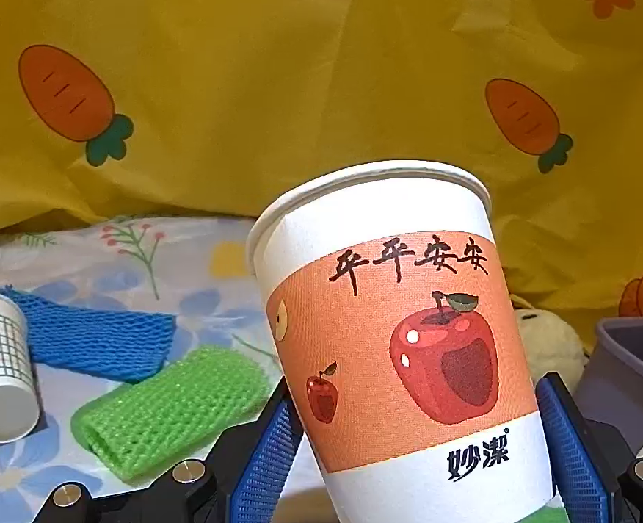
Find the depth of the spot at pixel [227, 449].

0.088 m

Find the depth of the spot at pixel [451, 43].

0.478 m

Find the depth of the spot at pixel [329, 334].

0.089 m

